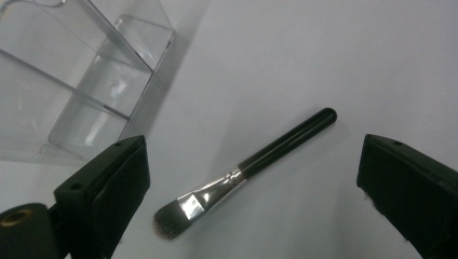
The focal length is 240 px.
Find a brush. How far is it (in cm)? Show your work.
Pixel: (178, 214)
Edges: (156, 230), (335, 111)
Apparent span = √((335 - 156)² + (230 - 111)²) = 215 px
True span ≈ 14.5 cm
Distance = focal length × true span / apparent span = 240 × 14.5 / 215 = 16.2 cm
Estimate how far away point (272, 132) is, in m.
0.166
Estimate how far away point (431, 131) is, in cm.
15.6
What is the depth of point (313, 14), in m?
0.185
